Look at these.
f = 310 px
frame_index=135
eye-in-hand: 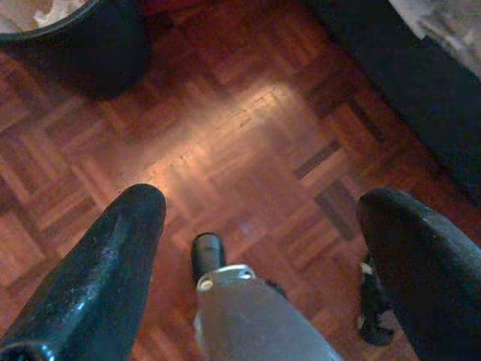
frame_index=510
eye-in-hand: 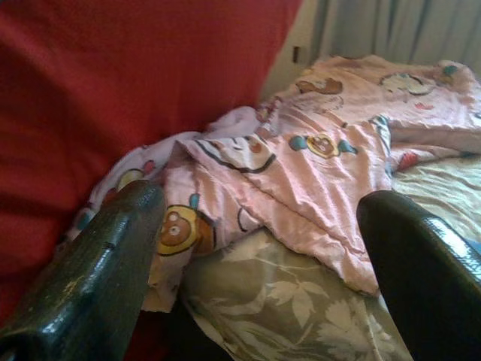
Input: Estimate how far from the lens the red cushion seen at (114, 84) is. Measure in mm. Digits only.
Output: 416
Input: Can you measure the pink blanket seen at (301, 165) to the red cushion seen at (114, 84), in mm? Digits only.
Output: 330
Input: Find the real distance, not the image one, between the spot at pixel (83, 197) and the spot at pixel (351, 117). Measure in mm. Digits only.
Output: 682
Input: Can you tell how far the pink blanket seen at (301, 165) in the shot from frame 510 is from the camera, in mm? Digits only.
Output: 548
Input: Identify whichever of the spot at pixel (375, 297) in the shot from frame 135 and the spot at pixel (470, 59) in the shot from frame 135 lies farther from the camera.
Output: spot at pixel (375, 297) in the shot from frame 135
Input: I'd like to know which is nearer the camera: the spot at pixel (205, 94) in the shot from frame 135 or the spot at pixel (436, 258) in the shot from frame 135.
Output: spot at pixel (436, 258) in the shot from frame 135
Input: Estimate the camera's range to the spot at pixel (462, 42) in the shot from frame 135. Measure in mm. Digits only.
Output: 435
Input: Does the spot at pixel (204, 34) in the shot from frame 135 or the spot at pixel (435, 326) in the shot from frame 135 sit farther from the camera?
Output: spot at pixel (204, 34) in the shot from frame 135
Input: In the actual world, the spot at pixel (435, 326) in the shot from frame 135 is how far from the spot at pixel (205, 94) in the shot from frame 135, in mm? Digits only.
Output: 644
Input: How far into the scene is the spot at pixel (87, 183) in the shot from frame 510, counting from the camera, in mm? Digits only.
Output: 475
